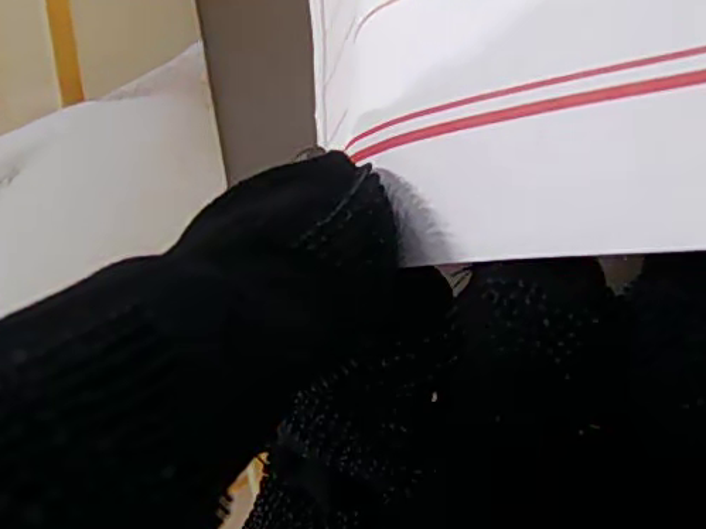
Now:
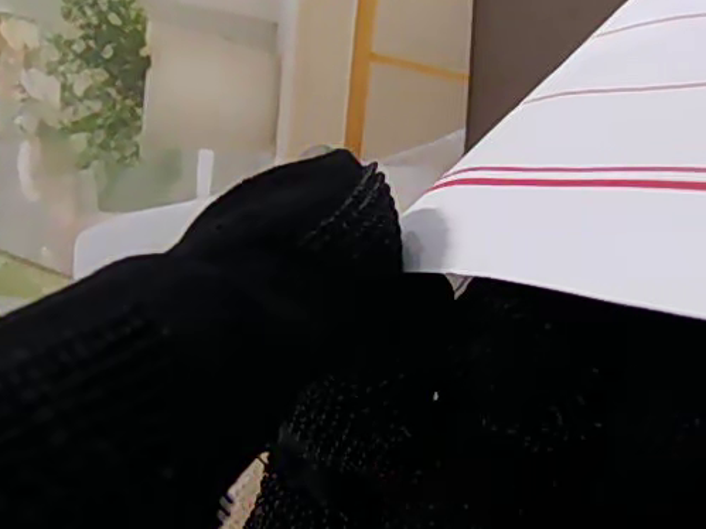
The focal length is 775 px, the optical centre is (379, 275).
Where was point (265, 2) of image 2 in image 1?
out of view
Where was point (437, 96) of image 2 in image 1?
[159, 11]
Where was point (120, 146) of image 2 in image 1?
out of view
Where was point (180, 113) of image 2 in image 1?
out of view
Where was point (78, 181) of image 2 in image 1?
out of view
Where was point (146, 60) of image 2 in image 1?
out of view
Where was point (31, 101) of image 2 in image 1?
out of view
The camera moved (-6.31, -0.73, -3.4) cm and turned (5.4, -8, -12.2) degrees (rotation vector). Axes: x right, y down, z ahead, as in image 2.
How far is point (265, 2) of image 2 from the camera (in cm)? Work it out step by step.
Same point in image 1: out of view, so can't triangulate
Estimated depth ≈ 40.8 cm
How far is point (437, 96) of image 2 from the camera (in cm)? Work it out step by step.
Same point in image 1: (159, 11)
Lens distortion: small
With the camera's turn undone = (159, 11) rotated by (-5.4, 8, 12.2) degrees = (325, 68)
Disparity in x = 325 − 437 = -112 px
Pixels from centre = 325 − 379 = -54 px
Depth = (focal length × move right − pixels from centre × move ahead) / disparity = (775 × (-6.31) − (-54) × (-3.4)) / (-112) = (-4890.25 − 183.6) / (-112) = -5073.85 / (-112) = 45.3 cm
